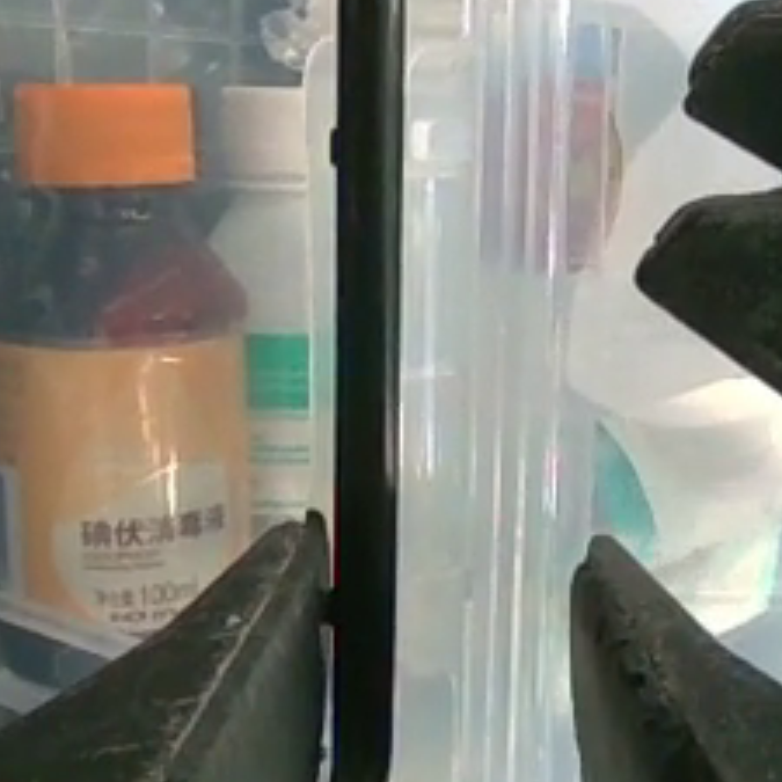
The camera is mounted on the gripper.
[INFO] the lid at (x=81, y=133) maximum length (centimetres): 2.8
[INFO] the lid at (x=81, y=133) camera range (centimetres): 21.4
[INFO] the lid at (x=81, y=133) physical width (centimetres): 1.6
